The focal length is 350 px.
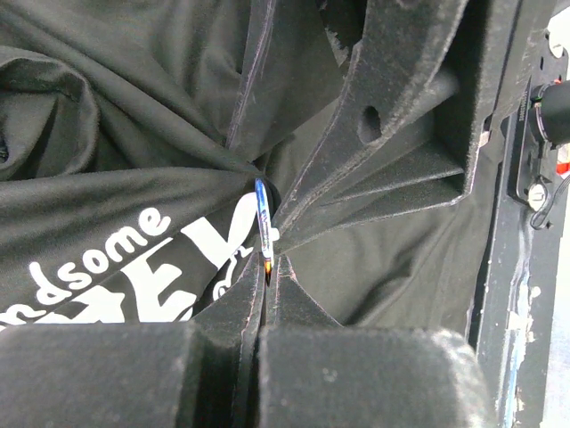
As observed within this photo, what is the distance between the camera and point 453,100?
0.088 meters

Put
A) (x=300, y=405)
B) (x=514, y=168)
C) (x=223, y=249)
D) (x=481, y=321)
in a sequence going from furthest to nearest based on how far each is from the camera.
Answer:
1. (x=514, y=168)
2. (x=481, y=321)
3. (x=223, y=249)
4. (x=300, y=405)

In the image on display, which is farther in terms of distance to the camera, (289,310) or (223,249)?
(223,249)

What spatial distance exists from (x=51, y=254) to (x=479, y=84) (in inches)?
5.97

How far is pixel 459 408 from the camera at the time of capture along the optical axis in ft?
0.095

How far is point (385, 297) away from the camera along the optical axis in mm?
250

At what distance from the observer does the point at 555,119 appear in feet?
1.126

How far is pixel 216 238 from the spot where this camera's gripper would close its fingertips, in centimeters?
3.0

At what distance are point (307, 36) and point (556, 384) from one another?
0.457 m

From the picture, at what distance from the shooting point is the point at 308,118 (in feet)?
0.542

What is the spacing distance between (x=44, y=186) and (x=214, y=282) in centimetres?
8.1

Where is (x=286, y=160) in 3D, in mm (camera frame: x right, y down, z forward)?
(-1, -36, 218)

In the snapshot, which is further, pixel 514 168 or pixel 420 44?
pixel 514 168

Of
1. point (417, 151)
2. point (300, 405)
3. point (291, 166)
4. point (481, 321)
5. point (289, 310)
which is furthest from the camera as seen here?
point (481, 321)

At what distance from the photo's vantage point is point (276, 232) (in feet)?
0.429

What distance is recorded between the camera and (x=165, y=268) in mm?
159

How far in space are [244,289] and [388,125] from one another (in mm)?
60

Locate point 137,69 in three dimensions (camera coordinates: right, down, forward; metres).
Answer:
(-0.066, -0.065, 0.153)

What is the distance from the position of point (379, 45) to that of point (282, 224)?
7.2cm

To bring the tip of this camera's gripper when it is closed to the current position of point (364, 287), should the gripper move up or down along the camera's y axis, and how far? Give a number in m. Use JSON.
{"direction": "down", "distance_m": 0.030}

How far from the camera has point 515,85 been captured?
0.263 ft

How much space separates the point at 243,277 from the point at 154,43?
0.457 ft

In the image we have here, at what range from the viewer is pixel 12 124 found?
0.135 meters

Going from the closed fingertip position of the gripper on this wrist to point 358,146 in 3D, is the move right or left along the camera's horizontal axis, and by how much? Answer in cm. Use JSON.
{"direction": "right", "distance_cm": 2.5}

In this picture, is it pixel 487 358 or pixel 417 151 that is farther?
pixel 487 358

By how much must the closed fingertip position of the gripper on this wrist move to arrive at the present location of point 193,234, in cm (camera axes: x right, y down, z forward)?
(-3.6, -1.2, 0.8)

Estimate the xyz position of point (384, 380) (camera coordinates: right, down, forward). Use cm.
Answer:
(0.9, 1.4, 3.1)
